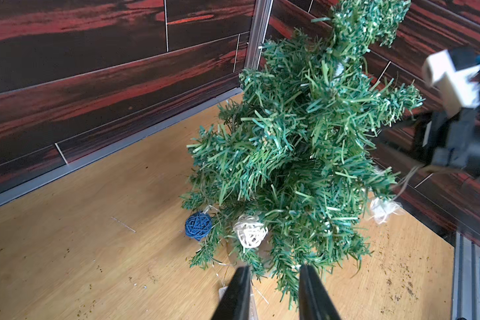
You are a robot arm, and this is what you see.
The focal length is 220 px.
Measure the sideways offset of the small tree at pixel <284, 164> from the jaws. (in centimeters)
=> 1.2 centimeters to the right
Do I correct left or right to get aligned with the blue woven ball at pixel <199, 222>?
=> left
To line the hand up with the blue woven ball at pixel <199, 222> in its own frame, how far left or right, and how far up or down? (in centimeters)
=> 8.4 centimeters to the left, then 9.6 centimeters down
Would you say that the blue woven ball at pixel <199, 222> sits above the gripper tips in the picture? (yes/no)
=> yes
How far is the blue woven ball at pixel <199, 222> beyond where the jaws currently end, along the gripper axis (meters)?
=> approx. 0.132 meters
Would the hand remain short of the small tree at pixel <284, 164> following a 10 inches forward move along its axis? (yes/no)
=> no
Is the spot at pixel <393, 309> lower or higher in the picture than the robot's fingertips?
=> lower
